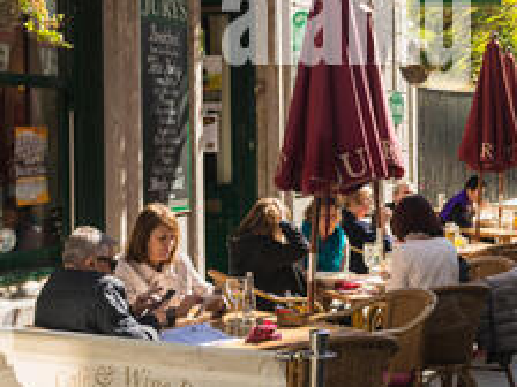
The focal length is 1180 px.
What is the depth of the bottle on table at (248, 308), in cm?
626.2
